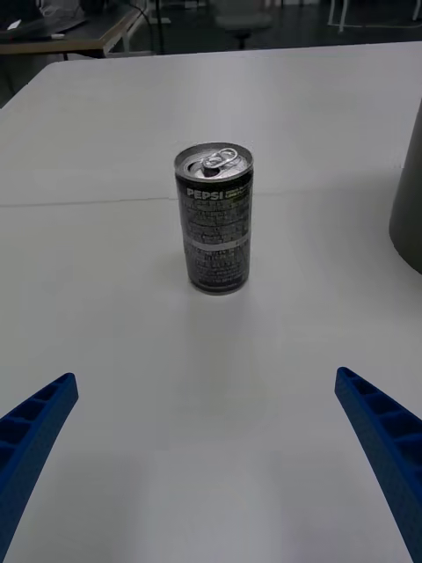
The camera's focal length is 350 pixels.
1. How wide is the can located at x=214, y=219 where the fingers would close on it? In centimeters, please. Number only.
5.0
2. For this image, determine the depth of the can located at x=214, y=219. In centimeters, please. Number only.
23.1
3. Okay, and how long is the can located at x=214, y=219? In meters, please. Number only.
0.113
